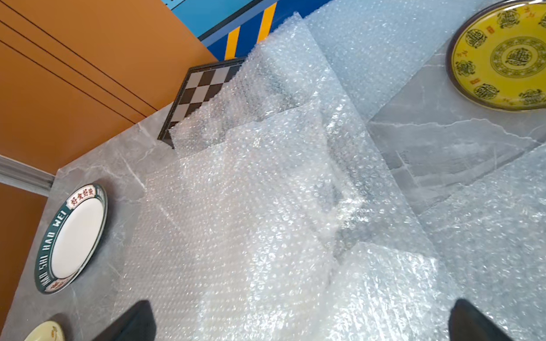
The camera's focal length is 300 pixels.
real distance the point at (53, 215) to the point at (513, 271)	89.5 cm
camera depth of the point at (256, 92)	45.3 cm
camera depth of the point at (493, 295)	25.4 cm
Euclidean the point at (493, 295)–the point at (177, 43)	60.9 cm
